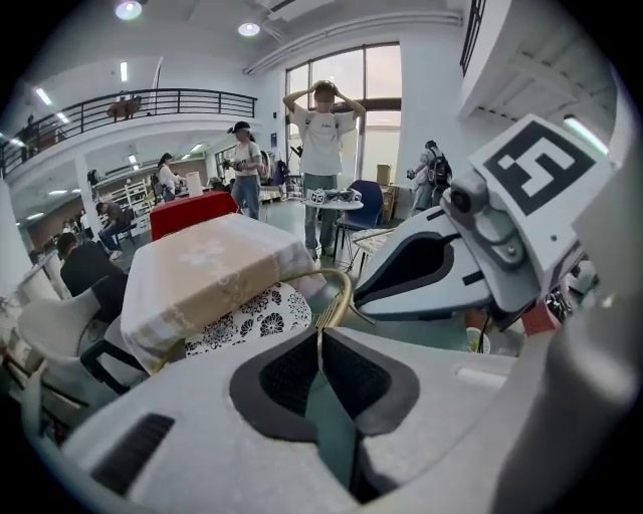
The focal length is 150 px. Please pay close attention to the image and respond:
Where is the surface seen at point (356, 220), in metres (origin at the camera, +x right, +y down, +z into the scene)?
(0.364, -0.338, 1.545)

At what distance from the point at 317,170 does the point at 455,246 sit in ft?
4.55

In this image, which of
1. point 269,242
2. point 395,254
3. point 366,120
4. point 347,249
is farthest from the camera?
point 366,120

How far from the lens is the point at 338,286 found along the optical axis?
4.384 feet

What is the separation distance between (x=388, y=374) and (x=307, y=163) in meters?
1.49

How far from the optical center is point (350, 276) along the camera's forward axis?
4.771 ft

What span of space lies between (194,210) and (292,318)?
1254 mm

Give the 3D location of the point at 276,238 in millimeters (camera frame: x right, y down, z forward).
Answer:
(-172, -55, 572)

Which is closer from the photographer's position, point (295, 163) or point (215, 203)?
point (215, 203)

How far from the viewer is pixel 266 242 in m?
0.54

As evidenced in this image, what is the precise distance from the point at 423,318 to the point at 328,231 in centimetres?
158.6

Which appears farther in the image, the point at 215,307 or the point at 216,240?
the point at 216,240

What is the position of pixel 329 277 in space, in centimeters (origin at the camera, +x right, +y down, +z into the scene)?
(7.3, 24.1, 143.9)

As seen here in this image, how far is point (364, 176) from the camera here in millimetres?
3503

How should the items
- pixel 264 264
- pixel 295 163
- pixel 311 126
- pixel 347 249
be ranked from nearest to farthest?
pixel 264 264, pixel 311 126, pixel 347 249, pixel 295 163

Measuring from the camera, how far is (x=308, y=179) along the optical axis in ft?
4.28

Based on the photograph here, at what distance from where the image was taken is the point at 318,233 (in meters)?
1.85

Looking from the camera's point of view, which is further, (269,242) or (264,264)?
(269,242)

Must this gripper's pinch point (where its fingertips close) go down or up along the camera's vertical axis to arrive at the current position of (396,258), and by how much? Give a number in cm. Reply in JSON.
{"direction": "up", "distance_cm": 4.8}

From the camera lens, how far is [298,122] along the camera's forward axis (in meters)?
1.10

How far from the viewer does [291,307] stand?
19.21 inches

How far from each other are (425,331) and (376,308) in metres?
1.18

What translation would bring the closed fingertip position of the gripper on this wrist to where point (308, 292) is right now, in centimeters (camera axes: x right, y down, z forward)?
(-6.4, 12.8, 56.0)

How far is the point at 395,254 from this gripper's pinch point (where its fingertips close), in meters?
0.08

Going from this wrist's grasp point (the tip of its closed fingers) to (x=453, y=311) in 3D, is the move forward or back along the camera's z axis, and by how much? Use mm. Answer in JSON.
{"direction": "back", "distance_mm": 36}

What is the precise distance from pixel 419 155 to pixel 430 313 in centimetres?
361.1

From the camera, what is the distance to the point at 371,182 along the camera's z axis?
5.067 feet
